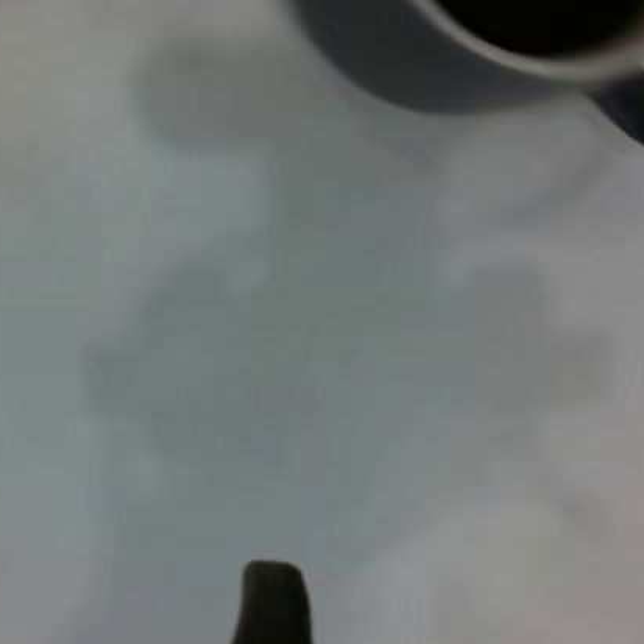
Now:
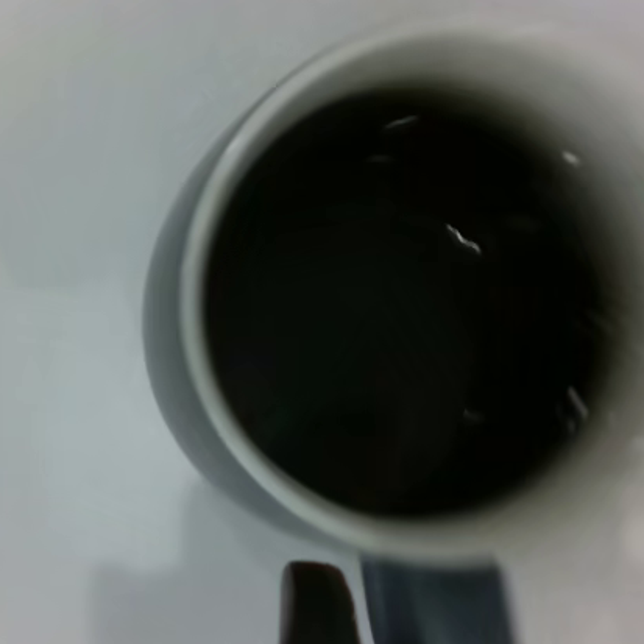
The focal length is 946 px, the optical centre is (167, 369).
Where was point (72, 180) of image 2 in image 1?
out of view
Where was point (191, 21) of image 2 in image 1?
out of view
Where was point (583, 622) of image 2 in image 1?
out of view
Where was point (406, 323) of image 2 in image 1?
out of view
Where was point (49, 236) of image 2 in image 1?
out of view
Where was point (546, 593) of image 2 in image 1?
out of view
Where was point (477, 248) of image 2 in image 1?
out of view
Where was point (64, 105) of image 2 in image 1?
out of view
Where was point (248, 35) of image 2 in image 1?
out of view
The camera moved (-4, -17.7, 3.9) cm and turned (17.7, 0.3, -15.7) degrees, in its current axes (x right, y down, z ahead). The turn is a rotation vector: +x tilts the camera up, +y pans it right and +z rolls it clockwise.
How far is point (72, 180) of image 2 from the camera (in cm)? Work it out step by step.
Same point in image 1: out of view, so can't triangulate
Depth ≈ 23.7 cm
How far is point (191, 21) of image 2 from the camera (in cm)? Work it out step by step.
Same point in image 1: out of view, so can't triangulate
Depth ≈ 23.7 cm
